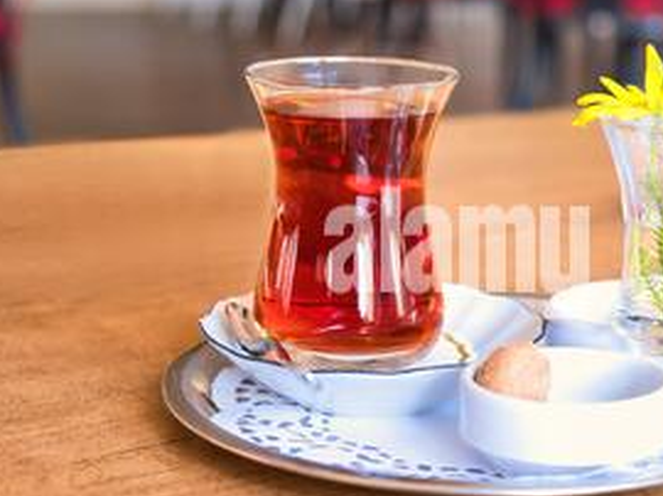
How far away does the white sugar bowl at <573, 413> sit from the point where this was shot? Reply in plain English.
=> Around 64.6 cm.
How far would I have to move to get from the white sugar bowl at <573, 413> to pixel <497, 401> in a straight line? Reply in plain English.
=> My estimate is 2.3 cm.
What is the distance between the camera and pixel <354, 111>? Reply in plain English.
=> Somewhere near 70.8 cm.
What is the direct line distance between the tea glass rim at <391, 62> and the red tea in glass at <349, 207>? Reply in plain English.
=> It comes to 5.7 cm.
